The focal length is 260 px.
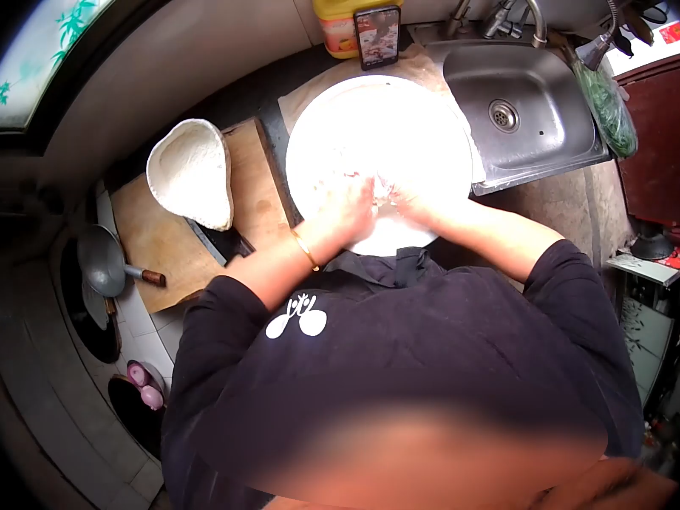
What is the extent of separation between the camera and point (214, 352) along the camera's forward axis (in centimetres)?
22.0

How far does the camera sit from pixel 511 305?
194 mm

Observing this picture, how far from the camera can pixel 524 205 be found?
3.893 ft

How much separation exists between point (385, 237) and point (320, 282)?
131mm

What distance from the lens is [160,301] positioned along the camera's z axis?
55.1 centimetres

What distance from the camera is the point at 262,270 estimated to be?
0.306 meters

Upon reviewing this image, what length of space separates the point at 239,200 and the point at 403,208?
0.298 meters

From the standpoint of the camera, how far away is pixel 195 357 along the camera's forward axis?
21.3 cm

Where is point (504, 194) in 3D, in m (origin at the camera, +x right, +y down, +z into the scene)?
(0.963, -0.356, 1.295)

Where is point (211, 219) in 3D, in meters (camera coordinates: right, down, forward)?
(-0.223, -0.060, 0.412)

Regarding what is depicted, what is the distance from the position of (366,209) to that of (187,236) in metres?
0.383

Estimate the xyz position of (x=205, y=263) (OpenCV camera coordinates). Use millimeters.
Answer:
(-285, 17, 502)

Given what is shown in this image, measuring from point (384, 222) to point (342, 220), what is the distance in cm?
13.8

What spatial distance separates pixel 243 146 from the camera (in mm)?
441

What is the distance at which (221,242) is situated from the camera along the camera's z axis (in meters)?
0.475

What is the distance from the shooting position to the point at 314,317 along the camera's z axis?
228 mm
